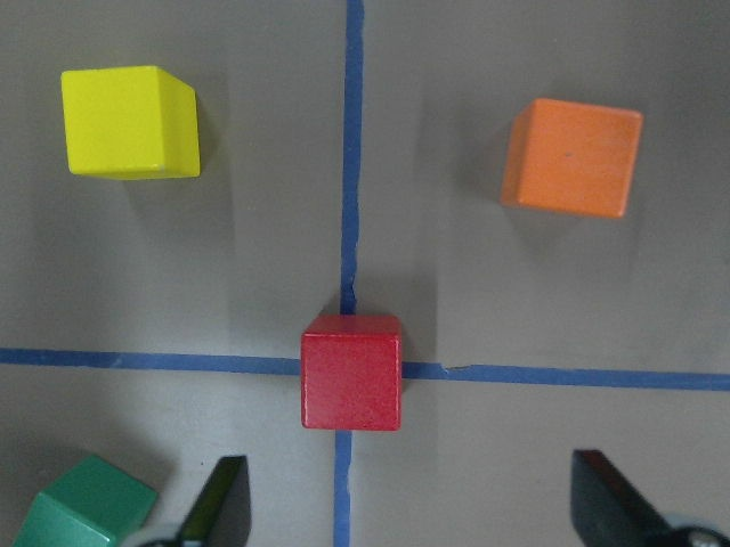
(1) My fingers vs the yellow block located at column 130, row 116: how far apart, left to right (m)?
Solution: Left 0.124 m
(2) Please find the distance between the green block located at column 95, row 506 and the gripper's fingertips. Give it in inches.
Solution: 8.4 in
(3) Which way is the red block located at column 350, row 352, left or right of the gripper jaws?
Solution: Left
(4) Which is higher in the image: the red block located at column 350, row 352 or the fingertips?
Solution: The red block located at column 350, row 352
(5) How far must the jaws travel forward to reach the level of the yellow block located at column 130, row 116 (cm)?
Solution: 10.4 cm
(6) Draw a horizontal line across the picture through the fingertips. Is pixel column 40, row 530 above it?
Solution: No
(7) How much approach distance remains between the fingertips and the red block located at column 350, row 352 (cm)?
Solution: 9.6 cm
